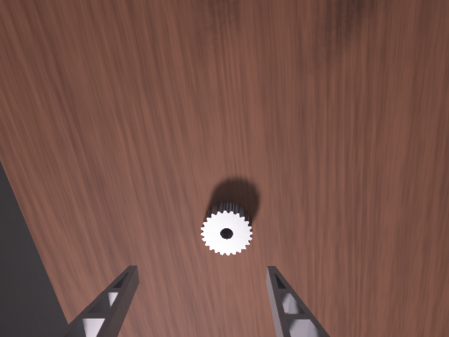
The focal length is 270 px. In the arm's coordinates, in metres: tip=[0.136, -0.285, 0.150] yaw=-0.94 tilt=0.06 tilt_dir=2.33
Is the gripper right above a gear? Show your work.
Gear: at (227, 219)
Spot straight below the gripper: (216, 200)
Offset right in the image ≈ 0.009 m
Offset up in the image ≈ -0.006 m
Image right, in the arm's axes = (cos(yaw), sin(yaw)) = (cos(-0.94), sin(-0.94)) = (0.590, -0.808)
Image up, in the arm's axes = (-sin(yaw), cos(yaw)) = (0.808, 0.590)
Move = offset right * image right + offset up * image up = 0.009 * (0.590, -0.808) + (-0.006) * (0.808, 0.590) = (0.000, -0.011) m
Target = tip + move = (0.136, -0.285) + (0.000, -0.011) = (0.136, -0.296) m
Distance to move = sqrt(0.000^2 + (-0.011)^2) = 0.011 m
Lined up (within 0.02 m)? 0.011 < 0.02, so yes
